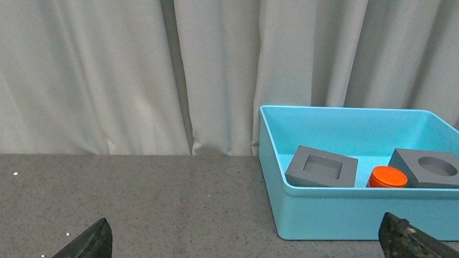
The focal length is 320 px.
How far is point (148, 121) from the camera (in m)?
0.592
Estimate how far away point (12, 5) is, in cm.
46.7
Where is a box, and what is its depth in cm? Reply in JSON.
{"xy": [375, 142], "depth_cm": 62.5}
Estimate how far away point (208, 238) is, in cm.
45.1
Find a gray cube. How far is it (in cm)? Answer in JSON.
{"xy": [314, 167], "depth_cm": 47.1}
